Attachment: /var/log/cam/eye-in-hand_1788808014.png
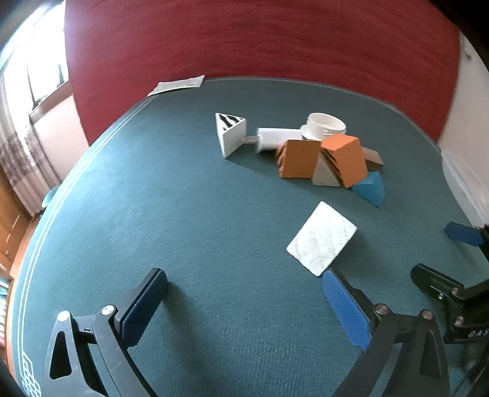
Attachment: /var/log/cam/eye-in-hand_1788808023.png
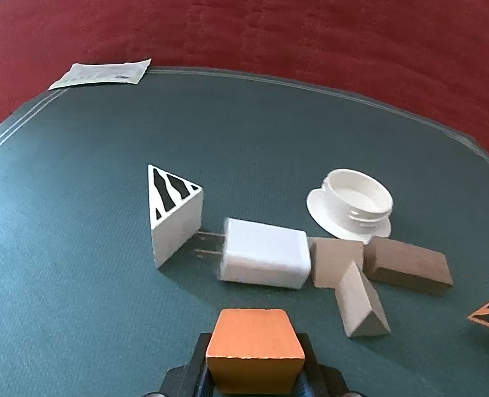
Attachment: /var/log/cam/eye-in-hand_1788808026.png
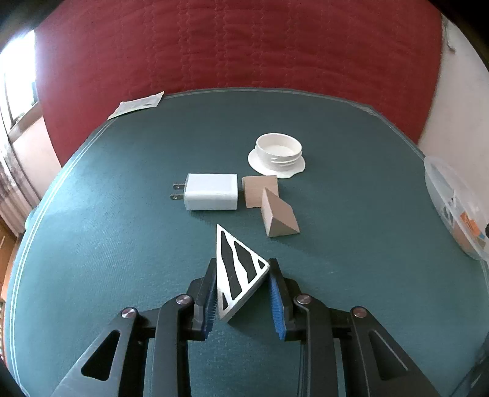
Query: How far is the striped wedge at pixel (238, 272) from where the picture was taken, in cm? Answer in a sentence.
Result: The picture puts the striped wedge at pixel (238, 272) at a depth of 9.9 cm.
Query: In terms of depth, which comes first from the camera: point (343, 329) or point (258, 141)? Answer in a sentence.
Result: Comparing point (343, 329) with point (258, 141), the nearer to the camera is point (343, 329).
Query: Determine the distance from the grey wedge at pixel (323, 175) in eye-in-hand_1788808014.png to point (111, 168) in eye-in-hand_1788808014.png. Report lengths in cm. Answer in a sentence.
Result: From the grey wedge at pixel (323, 175) in eye-in-hand_1788808014.png to point (111, 168) in eye-in-hand_1788808014.png it is 24.4 cm.
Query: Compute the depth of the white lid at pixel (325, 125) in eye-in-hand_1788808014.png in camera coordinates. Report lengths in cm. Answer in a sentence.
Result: The distance between the camera and the white lid at pixel (325, 125) in eye-in-hand_1788808014.png comes out to 21.3 cm.
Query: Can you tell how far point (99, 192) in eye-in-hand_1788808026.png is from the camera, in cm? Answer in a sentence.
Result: Point (99, 192) in eye-in-hand_1788808026.png is at a depth of 17.9 cm.
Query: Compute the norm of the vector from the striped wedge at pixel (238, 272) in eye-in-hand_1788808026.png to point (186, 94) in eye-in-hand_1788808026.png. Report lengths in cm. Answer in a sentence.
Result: Taking depth into account, the striped wedge at pixel (238, 272) in eye-in-hand_1788808026.png and point (186, 94) in eye-in-hand_1788808026.png are 47.6 cm apart.
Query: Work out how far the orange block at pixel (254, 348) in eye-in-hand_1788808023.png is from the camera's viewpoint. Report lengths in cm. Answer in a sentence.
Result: The orange block at pixel (254, 348) in eye-in-hand_1788808023.png lies at roughly 8.9 cm from the camera.
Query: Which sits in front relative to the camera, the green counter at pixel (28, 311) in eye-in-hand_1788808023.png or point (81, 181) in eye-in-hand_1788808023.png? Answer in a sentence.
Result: Looking at the green counter at pixel (28, 311) in eye-in-hand_1788808023.png and point (81, 181) in eye-in-hand_1788808023.png, the camera sits closer to the green counter at pixel (28, 311) in eye-in-hand_1788808023.png.
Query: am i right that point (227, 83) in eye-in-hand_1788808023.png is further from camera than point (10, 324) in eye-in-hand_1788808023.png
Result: Yes.
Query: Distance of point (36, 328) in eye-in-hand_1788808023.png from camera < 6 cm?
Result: No.
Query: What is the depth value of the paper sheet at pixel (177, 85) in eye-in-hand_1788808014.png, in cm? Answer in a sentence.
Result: Seen from the camera, the paper sheet at pixel (177, 85) in eye-in-hand_1788808014.png lies at a depth of 39.4 cm.
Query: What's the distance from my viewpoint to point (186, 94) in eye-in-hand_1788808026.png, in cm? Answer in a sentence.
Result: The z-distance from the camera to point (186, 94) in eye-in-hand_1788808026.png is 40.1 cm.
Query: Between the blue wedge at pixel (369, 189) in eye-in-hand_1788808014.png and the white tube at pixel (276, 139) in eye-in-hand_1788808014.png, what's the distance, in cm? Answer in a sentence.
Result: Going straight from the blue wedge at pixel (369, 189) in eye-in-hand_1788808014.png to the white tube at pixel (276, 139) in eye-in-hand_1788808014.png covers 10.1 cm.
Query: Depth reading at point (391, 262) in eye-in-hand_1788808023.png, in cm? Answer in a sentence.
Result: Point (391, 262) in eye-in-hand_1788808023.png is at a depth of 16.8 cm.
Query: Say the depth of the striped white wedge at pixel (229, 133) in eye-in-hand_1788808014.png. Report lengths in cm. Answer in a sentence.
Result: The picture puts the striped white wedge at pixel (229, 133) in eye-in-hand_1788808014.png at a depth of 17.3 cm.
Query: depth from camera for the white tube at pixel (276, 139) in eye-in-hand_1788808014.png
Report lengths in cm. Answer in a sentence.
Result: The depth at the white tube at pixel (276, 139) in eye-in-hand_1788808014.png is 16.9 cm.
